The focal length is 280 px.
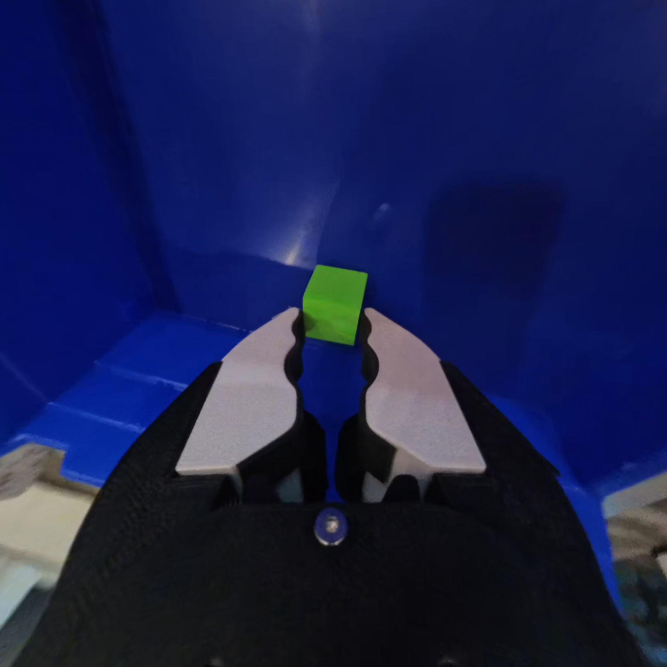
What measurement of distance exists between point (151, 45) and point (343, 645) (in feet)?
0.571

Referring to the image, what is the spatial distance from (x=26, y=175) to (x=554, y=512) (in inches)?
7.36

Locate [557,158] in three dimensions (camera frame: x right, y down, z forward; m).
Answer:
(0.080, -0.063, 0.101)

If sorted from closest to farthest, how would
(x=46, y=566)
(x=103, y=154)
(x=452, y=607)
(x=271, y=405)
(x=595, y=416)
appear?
(x=452, y=607) < (x=271, y=405) < (x=103, y=154) < (x=595, y=416) < (x=46, y=566)

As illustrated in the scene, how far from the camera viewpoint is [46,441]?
0.128 m

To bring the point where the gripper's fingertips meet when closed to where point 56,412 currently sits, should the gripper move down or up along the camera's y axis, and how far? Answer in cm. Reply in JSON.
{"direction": "down", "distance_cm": 4.8}

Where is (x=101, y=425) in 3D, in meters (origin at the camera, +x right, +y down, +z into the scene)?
(-0.113, 0.045, 0.136)

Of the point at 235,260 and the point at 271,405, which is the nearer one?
the point at 271,405

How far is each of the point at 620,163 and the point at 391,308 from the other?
10.1 cm

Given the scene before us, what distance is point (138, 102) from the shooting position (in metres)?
0.115

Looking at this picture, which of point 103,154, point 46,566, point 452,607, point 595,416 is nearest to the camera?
point 452,607

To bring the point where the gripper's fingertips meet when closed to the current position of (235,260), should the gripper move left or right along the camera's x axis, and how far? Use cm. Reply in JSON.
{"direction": "left", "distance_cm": 5.4}

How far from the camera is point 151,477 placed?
61 millimetres

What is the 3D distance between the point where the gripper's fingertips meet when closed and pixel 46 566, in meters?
5.627

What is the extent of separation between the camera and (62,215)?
116 mm

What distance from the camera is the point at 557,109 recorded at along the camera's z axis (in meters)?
0.092

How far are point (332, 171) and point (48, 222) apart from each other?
0.117 metres

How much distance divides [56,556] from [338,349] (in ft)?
18.175

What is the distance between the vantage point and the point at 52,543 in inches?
140.80

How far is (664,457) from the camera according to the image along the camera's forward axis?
0.120m

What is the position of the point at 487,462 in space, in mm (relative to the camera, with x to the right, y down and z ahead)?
(35, 29, 63)

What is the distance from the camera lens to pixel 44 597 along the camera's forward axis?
2.295 metres

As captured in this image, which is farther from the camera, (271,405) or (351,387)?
(351,387)

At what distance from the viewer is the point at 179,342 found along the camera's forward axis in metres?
0.175

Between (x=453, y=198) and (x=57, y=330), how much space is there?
186 mm

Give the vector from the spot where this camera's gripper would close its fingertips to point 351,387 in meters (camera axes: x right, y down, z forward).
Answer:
(0.012, 0.043, 0.028)

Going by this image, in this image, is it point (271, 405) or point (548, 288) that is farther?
point (548, 288)
